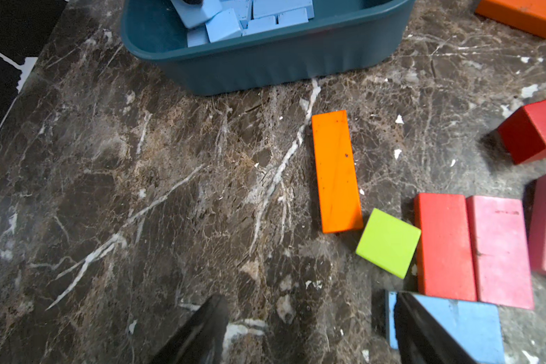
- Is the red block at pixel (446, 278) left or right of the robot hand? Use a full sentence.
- Aligning the TCP with the red block at pixel (446, 278) requires a shift to the right.
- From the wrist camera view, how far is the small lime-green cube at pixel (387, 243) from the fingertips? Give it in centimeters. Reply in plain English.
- Distance from the fingertips to the small lime-green cube at pixel (387, 243): 6.8 cm.
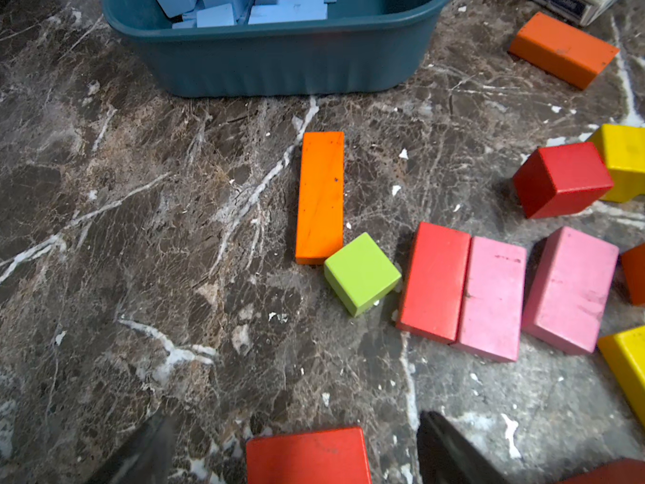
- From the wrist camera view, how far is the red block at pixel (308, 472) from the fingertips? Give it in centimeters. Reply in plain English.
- Distance from the fingertips to the red block at pixel (308, 472): 8.1 cm.
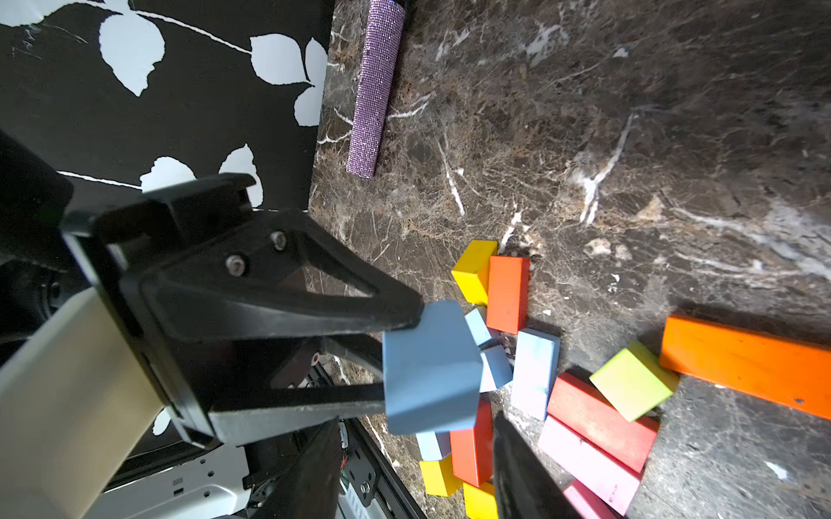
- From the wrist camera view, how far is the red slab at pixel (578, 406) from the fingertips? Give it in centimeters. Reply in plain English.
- Distance from the fingertips to the red slab at pixel (578, 406): 16.5 cm.
